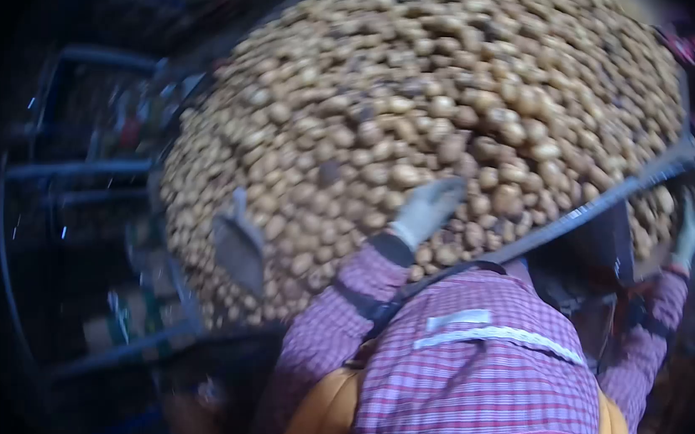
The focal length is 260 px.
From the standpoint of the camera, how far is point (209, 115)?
2.616ft

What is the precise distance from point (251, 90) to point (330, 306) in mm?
590

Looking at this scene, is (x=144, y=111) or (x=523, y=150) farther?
(x=144, y=111)

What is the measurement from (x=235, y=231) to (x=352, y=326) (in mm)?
424

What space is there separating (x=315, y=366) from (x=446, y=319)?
147 mm

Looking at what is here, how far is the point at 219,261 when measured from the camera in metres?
0.70

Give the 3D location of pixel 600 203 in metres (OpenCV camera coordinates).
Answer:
(0.540, -0.028, 0.349)

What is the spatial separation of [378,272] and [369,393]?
8.26 inches

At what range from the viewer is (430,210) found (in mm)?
383

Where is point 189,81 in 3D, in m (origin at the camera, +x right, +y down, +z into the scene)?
(-1.501, -1.250, 1.831)

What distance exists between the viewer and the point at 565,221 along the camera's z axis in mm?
393

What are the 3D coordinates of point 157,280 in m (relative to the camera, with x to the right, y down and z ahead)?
(-1.059, 0.349, 1.108)

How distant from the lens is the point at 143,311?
1.06m

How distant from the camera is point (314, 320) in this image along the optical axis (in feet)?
1.21

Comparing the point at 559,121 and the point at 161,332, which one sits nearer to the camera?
the point at 559,121

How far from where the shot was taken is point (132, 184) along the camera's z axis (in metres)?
1.85

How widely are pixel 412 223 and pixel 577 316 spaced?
61.4 centimetres

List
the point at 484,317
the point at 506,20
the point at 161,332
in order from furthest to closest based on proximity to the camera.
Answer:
1. the point at 161,332
2. the point at 506,20
3. the point at 484,317

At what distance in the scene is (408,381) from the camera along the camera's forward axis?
17.9 cm

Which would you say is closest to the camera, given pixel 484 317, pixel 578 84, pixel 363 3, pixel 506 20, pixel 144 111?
pixel 484 317

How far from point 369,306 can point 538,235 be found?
14.90 inches

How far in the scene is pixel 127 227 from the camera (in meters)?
1.52
